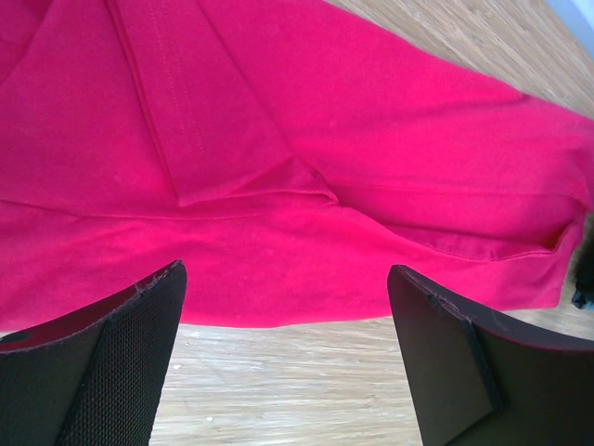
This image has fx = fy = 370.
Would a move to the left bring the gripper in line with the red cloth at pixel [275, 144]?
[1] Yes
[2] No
1
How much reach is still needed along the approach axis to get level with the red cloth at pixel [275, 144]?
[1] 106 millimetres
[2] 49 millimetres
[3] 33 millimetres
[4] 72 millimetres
1
